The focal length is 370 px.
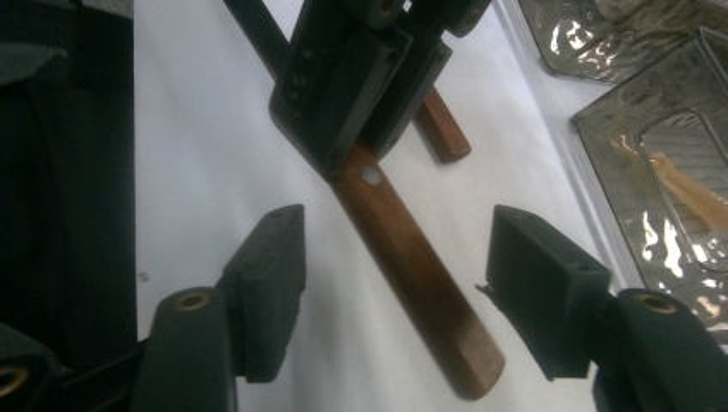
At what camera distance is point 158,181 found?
128mm

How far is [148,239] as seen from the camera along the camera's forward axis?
0.395 feet

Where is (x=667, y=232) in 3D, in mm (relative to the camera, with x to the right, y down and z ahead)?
(164, 14, 200)

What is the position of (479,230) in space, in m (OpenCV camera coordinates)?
(0.056, 0.012, 0.180)

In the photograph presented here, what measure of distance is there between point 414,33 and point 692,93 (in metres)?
0.181

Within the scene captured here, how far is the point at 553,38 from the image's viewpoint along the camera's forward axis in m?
0.251

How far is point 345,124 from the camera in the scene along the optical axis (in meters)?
0.083

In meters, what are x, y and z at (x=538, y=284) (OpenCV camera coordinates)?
(0.035, 0.016, 0.074)

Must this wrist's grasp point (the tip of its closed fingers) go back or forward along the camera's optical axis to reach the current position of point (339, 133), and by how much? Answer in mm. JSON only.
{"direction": "back", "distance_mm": 28}

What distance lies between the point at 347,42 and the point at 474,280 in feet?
0.410

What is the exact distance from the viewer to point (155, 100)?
138 mm

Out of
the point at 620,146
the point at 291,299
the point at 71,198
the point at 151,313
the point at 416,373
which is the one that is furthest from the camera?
the point at 620,146

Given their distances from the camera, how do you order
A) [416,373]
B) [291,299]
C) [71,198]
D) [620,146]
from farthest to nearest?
[620,146]
[71,198]
[416,373]
[291,299]

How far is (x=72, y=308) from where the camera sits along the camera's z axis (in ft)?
0.492

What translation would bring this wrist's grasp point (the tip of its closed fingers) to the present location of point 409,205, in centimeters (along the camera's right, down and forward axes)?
(1.2, -0.7, 5.6)

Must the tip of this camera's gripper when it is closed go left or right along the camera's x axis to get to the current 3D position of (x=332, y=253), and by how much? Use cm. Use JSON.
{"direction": "left", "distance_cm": 2.1}

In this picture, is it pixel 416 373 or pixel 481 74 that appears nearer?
pixel 416 373

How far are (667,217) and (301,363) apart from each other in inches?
8.03

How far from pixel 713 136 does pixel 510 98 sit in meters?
0.099

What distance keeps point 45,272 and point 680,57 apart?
1.034ft

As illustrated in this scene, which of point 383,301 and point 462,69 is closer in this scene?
point 383,301

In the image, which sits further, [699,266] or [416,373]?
[699,266]

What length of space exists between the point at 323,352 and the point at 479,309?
2.88 inches

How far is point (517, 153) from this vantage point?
0.213 metres

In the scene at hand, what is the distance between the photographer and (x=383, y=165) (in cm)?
17.0

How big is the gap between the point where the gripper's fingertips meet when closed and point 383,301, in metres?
0.045

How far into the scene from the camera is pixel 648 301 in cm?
6.2
